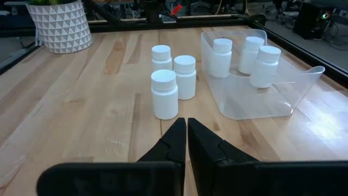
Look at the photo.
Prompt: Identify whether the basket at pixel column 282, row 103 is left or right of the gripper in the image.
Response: Right, that's it.

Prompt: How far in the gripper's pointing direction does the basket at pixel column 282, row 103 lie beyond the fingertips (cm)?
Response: About 14.2 centimeters along the axis.

